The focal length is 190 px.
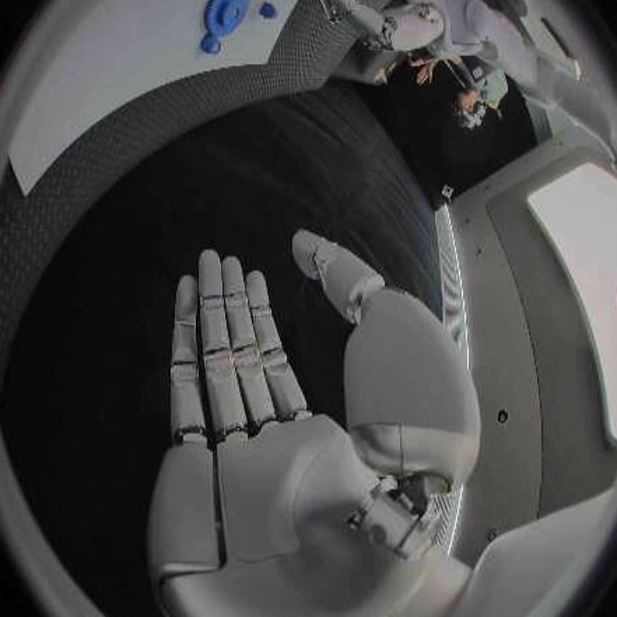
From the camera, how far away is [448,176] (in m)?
2.05

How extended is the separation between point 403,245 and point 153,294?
163.9 cm

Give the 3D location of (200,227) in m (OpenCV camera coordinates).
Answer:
(-0.365, -0.220, 0.561)

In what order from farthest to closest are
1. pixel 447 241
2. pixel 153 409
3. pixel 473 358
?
pixel 447 241
pixel 473 358
pixel 153 409

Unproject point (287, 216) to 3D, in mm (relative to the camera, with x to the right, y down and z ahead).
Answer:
(-92, -324, 791)

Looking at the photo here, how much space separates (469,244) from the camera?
174.8cm

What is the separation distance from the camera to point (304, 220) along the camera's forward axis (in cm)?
84.3

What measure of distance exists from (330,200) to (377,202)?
0.55 metres

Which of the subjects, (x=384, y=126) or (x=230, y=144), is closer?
(x=230, y=144)

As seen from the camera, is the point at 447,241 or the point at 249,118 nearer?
the point at 249,118

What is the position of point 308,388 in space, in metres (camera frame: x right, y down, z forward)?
(0.000, 0.231, 0.663)

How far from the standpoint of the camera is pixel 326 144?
1.11 metres

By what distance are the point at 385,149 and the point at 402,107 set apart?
2.369 feet

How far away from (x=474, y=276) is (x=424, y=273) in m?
0.68

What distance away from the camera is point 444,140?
1764 mm

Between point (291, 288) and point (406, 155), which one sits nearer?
point (291, 288)

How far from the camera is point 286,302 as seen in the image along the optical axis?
0.69 meters

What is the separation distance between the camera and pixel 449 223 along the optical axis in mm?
2172

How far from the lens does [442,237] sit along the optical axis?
218.4cm

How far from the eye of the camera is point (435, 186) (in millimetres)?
2243

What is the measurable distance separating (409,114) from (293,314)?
8.852 feet

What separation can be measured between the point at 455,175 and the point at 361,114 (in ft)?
5.14

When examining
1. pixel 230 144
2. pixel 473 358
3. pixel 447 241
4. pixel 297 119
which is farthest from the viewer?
pixel 447 241
